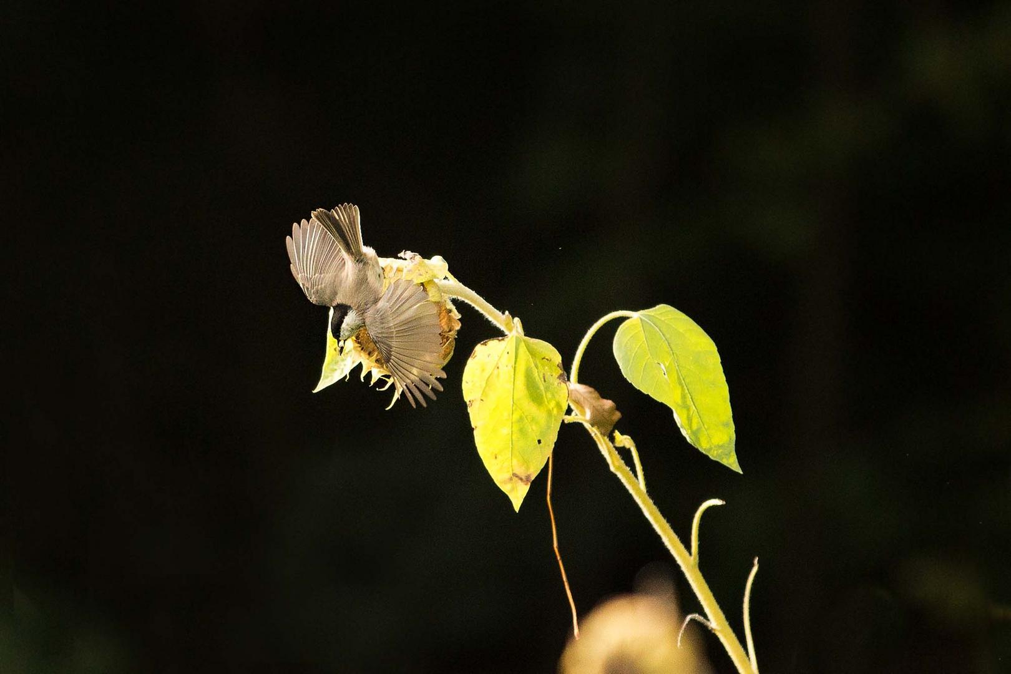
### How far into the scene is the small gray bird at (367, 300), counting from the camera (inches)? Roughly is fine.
Roughly 47 in.

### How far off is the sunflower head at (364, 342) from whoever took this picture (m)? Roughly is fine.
Roughly 1.23 m.

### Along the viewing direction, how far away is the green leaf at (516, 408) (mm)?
Roughly 1182 mm.

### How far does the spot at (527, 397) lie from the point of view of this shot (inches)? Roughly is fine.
Roughly 47 in.

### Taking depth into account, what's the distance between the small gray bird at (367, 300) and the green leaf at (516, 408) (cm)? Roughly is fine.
Roughly 14 cm.

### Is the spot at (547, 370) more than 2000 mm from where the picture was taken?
No.

